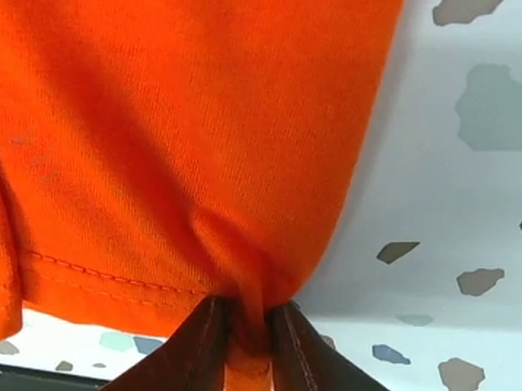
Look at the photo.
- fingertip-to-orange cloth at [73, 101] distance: 2.7 inches
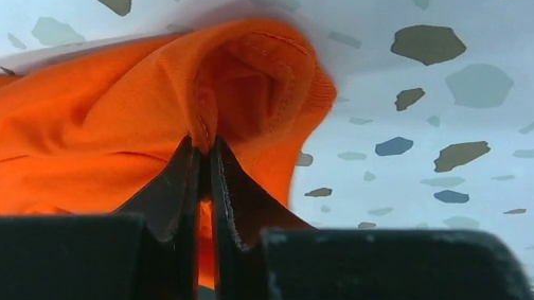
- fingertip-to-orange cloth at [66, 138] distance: 2.5 inches
